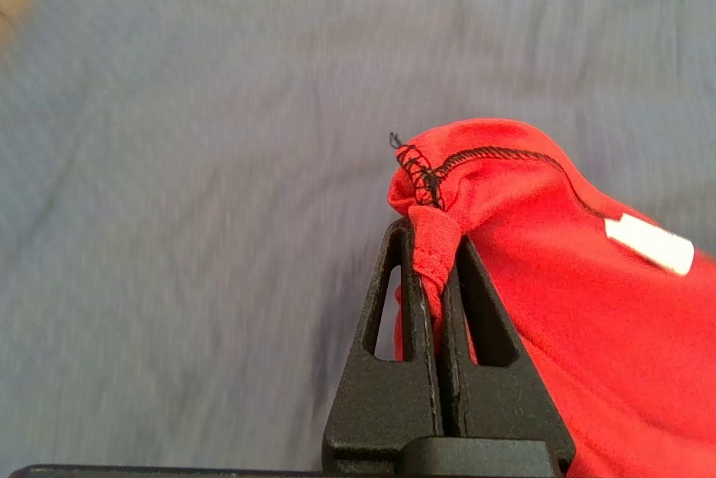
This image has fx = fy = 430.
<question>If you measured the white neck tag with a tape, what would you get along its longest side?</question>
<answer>approx. 33 mm</answer>
